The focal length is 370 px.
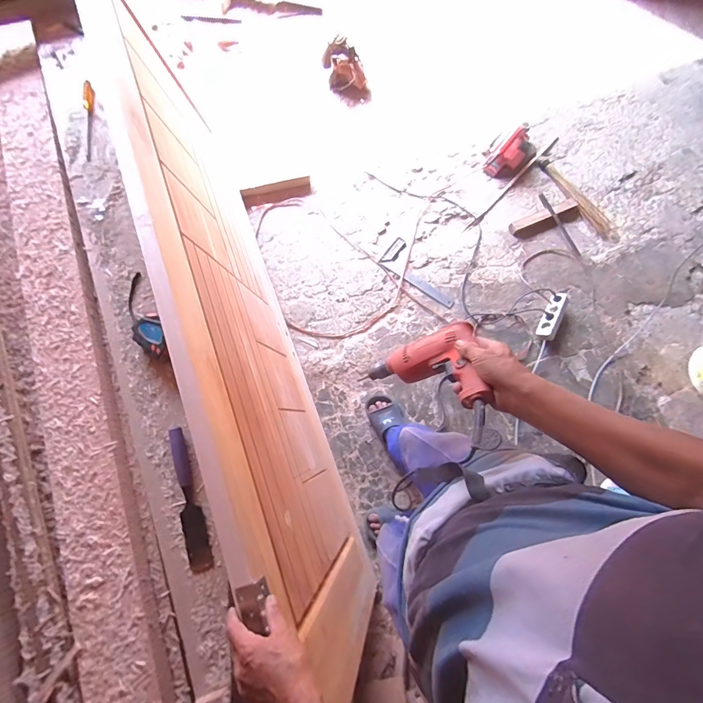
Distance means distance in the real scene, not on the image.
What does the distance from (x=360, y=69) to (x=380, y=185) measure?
1.831ft

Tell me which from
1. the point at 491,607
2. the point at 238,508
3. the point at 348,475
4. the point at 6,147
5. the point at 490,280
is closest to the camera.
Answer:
the point at 491,607

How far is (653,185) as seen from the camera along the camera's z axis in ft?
5.405

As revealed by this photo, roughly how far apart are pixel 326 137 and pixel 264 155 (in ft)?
0.993

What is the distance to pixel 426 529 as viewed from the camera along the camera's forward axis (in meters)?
0.472

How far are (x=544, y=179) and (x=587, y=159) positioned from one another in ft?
0.747

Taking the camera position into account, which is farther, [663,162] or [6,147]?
[663,162]

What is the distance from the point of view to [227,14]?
186.6 cm

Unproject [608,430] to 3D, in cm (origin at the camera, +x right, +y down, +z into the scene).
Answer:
(28.9, 8.8, 42.0)

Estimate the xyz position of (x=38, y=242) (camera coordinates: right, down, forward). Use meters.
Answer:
(-0.674, -0.236, 0.805)

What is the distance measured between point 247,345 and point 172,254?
0.293 meters

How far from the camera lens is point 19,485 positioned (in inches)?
26.07

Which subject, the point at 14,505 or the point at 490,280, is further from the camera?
the point at 490,280

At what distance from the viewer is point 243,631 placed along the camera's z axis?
492 mm

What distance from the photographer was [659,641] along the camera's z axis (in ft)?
0.589

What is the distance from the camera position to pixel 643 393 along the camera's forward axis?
55.73 inches

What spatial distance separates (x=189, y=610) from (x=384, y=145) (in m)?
1.768

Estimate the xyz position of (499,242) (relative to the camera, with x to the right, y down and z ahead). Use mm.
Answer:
(623, -456, 1574)

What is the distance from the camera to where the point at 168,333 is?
25.11 inches

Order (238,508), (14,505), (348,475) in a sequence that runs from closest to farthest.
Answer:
(238,508) < (14,505) < (348,475)

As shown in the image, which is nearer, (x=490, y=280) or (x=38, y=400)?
(x=38, y=400)

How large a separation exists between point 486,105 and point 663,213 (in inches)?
36.07

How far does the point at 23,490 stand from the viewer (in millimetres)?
663
